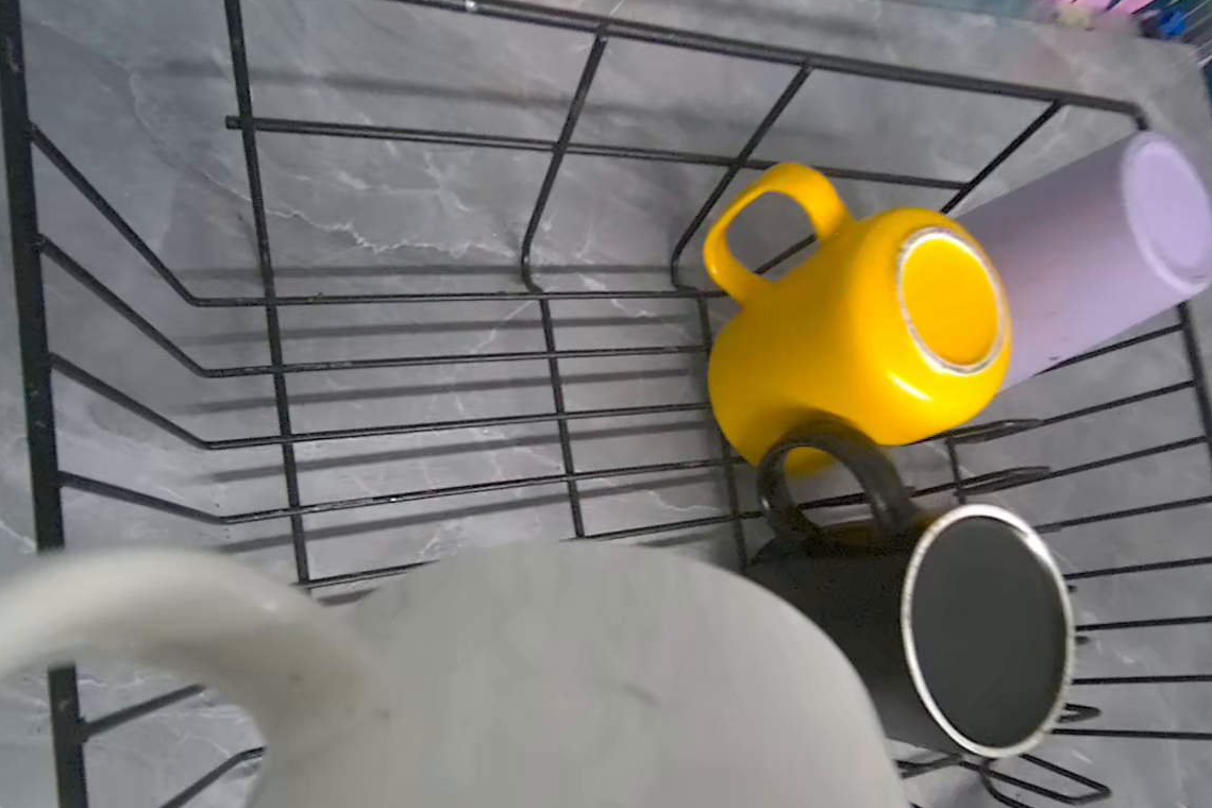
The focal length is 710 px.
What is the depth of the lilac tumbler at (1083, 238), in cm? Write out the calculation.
Actual size ~ 6.4 cm
Endpoints: (1053, 173), (1125, 330)
Apparent size = sqrt((1125 - 1053)**2 + (330 - 173)**2) = 173 px
Depth = focal length * actual size / apparent size = 710 * 6.4 / 173 = 26.3 cm
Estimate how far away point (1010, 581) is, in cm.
25.0
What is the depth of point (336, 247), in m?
0.301
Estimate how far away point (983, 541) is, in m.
0.247
